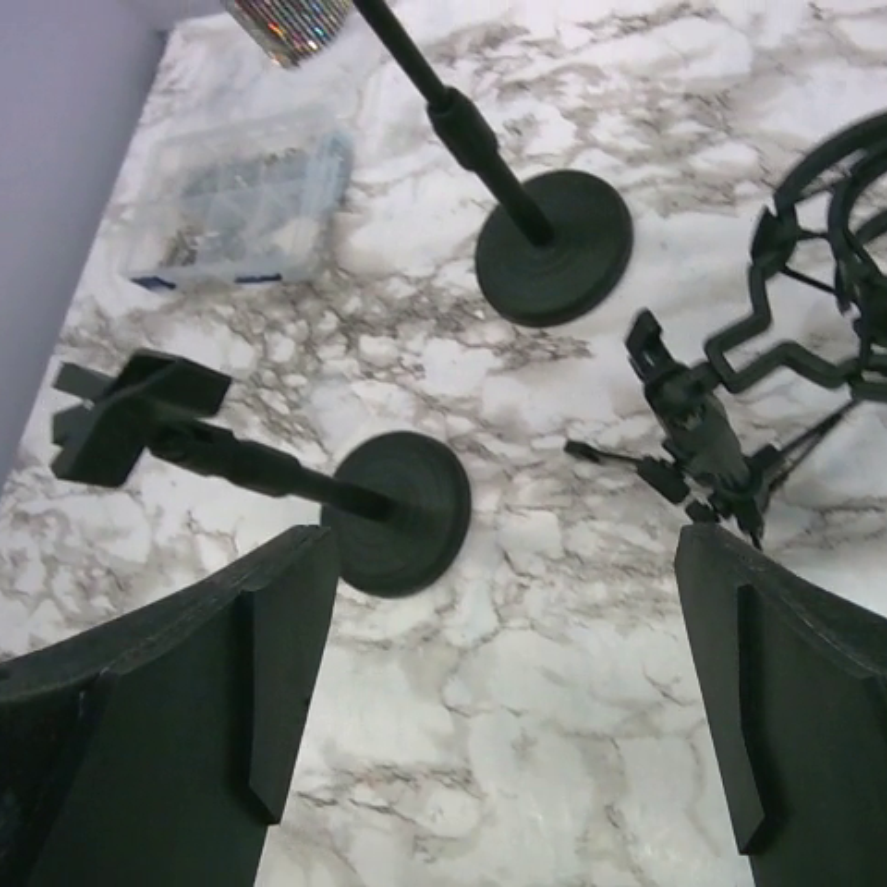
Operator: Which vertical direction in the image is the microphone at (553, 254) from the stand at (396, 499)? Answer up or down.
Robot: up
Operator: The stand at (396, 499) is the destination. Which way should the microphone be pushed: left or right?
Robot: left
